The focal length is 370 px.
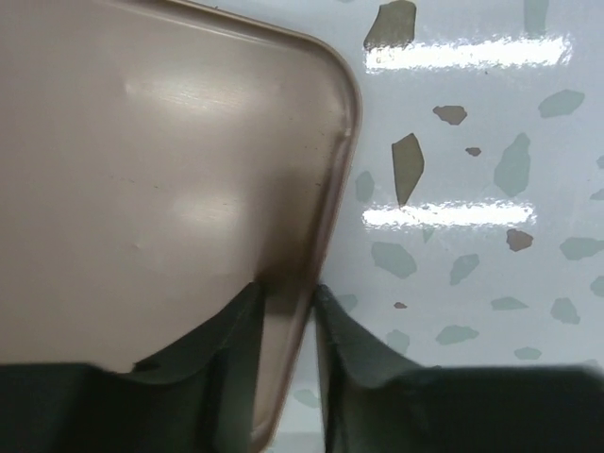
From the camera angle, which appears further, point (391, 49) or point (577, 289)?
point (577, 289)

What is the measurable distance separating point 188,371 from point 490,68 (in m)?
0.123

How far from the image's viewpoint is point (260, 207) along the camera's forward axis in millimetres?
138

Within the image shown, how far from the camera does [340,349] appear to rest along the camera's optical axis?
0.266 ft

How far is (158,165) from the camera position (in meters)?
0.133

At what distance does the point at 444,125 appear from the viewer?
0.125m

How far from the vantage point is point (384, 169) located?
13.1 cm

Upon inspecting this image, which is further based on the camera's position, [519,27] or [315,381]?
[315,381]

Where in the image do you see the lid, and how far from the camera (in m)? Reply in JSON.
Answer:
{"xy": [170, 170], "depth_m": 0.134}

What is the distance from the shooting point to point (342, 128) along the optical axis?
12.6 centimetres

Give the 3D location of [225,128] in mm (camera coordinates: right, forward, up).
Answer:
(-29, 128, 35)

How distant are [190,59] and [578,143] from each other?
135mm

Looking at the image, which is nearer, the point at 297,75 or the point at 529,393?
the point at 529,393

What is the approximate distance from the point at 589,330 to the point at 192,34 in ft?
0.629

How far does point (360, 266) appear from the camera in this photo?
0.146 m

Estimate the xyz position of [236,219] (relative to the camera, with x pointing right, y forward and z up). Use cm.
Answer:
(-2.7, 14.0, 0.4)

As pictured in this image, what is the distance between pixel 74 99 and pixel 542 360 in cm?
21.3

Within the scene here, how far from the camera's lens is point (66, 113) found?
12.7 centimetres
